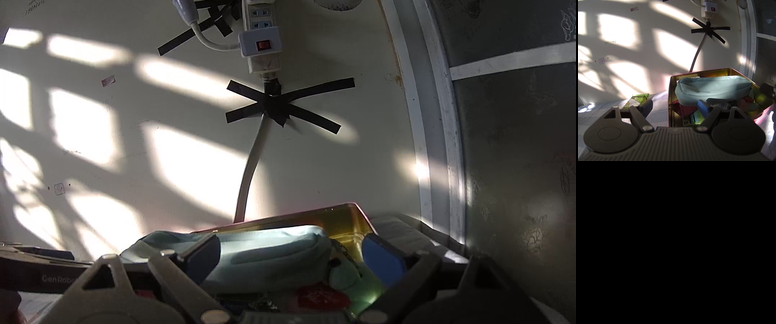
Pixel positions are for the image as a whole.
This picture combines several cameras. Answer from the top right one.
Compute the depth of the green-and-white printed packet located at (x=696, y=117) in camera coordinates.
9.1 in
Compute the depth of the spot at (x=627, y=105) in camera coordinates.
12.8 in
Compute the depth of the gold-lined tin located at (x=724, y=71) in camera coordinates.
16.7 in
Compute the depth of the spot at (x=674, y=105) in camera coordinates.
9.5 in
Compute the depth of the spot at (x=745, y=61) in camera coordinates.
17.9 in
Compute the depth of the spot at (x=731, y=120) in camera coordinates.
2.5 in
